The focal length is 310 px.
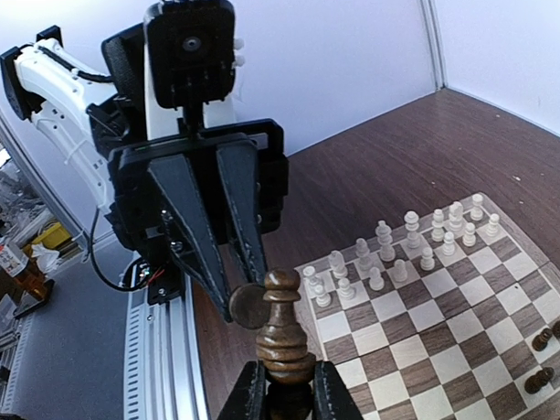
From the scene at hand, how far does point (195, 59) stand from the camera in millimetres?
113

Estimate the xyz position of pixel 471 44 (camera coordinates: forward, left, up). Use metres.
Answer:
(0.546, -0.439, 0.381)

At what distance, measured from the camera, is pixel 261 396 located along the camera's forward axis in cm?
7.3

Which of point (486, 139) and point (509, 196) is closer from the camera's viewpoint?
point (509, 196)

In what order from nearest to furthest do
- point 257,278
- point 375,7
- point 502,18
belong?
point 257,278
point 502,18
point 375,7

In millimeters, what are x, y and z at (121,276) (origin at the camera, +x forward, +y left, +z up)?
(541, 310, -130)

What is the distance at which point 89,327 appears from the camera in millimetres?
461

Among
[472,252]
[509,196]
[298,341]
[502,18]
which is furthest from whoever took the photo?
[502,18]

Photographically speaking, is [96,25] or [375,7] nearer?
[96,25]

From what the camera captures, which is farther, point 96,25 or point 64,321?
point 64,321

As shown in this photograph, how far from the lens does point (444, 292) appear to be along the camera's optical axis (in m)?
0.283

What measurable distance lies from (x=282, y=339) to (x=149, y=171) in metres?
0.098

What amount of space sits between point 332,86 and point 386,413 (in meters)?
0.641

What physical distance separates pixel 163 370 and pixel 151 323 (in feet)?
0.303

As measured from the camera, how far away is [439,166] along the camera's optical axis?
0.466 m

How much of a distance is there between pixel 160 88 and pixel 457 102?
0.695m

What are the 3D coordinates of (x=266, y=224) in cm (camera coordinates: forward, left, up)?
(19.5, 0.9, -0.9)

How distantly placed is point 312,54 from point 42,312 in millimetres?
854

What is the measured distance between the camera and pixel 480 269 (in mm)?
282

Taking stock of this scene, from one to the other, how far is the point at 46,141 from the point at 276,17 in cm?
55.2

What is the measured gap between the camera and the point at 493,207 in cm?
33.4

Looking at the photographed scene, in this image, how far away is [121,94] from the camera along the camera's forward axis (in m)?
0.212

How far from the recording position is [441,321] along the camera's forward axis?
26.1 cm
